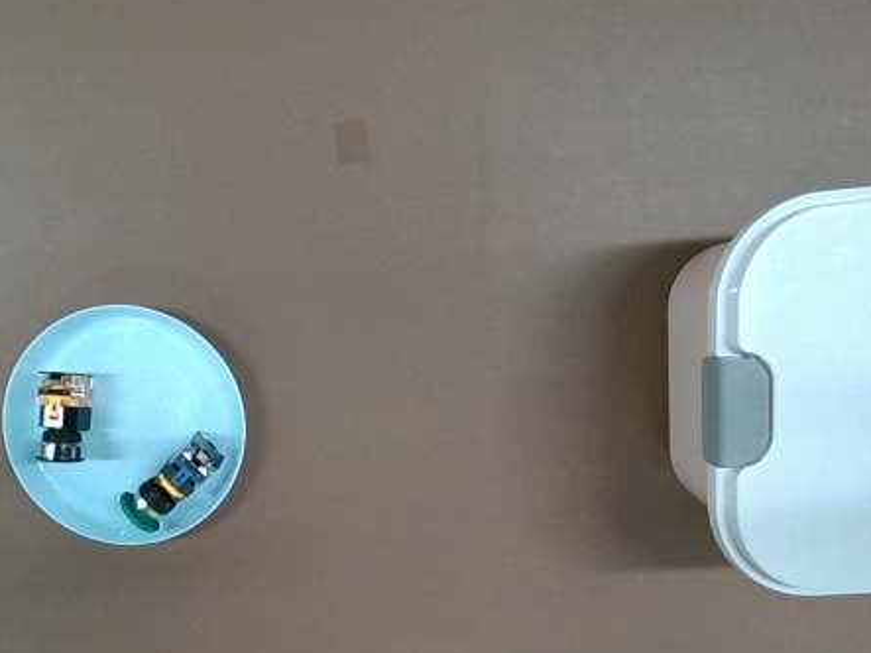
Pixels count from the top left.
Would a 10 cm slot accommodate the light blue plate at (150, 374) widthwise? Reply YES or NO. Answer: NO
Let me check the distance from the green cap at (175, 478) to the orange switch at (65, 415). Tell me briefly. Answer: Somewhere around 9 cm.
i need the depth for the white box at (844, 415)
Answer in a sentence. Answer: It's about 42 cm away.
